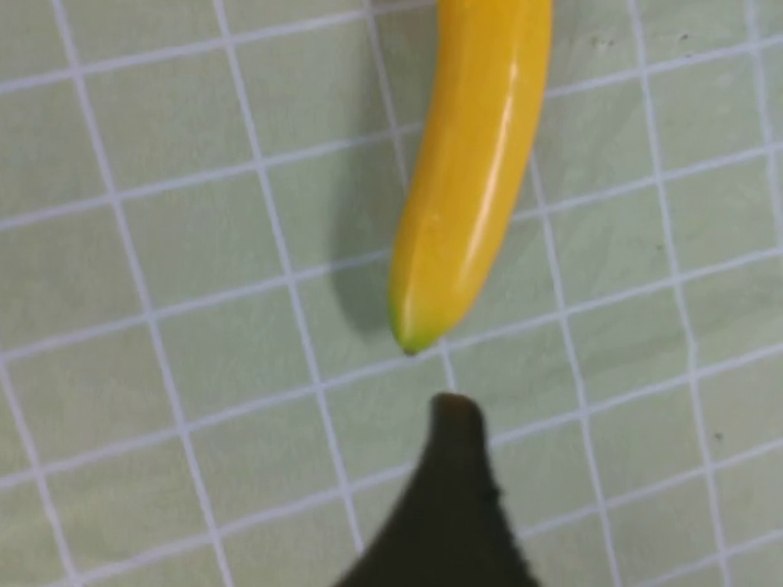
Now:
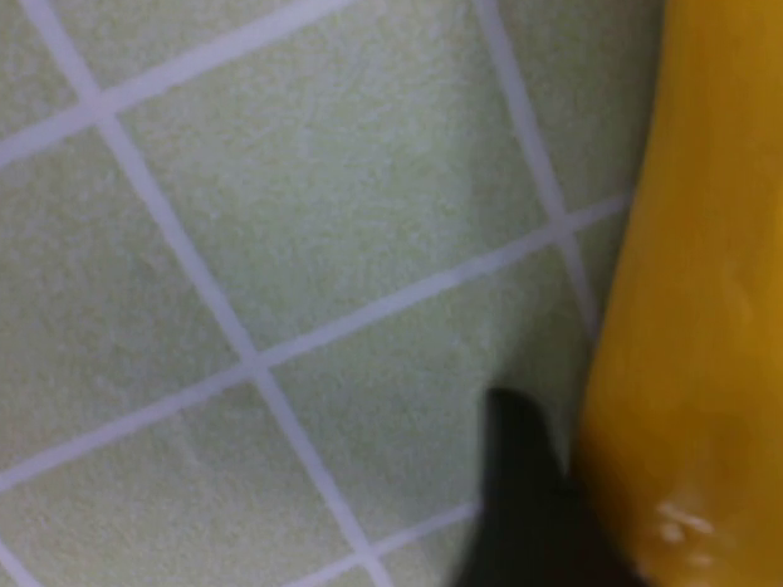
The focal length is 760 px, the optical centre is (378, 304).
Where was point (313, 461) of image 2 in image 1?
[272, 238]
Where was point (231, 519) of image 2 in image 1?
[229, 261]
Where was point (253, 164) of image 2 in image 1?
[273, 93]
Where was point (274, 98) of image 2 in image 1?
[287, 70]
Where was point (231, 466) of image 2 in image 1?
[235, 232]
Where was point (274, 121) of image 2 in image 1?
[285, 78]
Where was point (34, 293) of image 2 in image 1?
[173, 127]
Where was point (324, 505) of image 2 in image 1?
[273, 264]
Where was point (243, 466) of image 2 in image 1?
[240, 233]
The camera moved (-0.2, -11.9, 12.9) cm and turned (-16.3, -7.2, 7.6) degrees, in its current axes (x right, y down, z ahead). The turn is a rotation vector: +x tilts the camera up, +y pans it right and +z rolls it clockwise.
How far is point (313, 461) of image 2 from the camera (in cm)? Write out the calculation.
In image 1: (272, 238)
Lens distortion: small
Corrected for the turn = (272, 238) rotated by (16.3, 7.2, -7.6) degrees = (342, 20)
Shift in y = 20 − 461 = -441 px
Pixels from centre = 20 − 304 = -284 px
Depth = (focal length × move down − pixels from centre × move ahead) ÷ shift = (760 × (-11.9) − (-284) × 12.9) ÷ (-441) = (-9044 − (-3663.6)) ÷ (-441) = -5380.4 ÷ (-441) = 12.2 cm
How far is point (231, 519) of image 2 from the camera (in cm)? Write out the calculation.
In image 1: (229, 261)
Lens distortion: small
Corrected for the turn = (229, 261) rotated by (16.3, 7.2, -7.6) degrees = (302, 53)
Shift in y = 53 − 519 = -466 px
Pixels from centre = 53 − 304 = -251 px
Depth = (focal length × move down − pixels from centre × move ahead) ÷ shift = (760 × (-11.9) − (-251) × 12.9) ÷ (-466) = (-9044 − (-3237.9)) ÷ (-466) = -5806.1 ÷ (-466) = 12.5 cm
